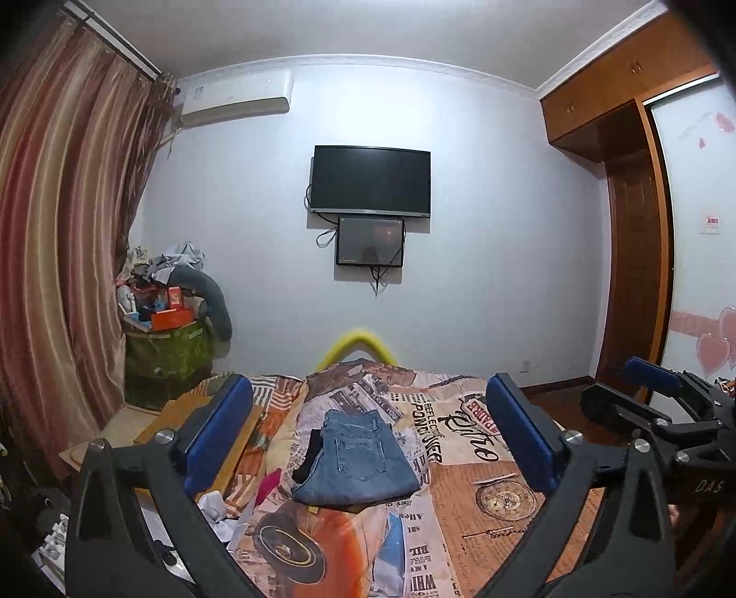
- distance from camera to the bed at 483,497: 44 centimetres
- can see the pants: yes
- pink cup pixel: no pink cup visible
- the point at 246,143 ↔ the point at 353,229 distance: 98 centimetres
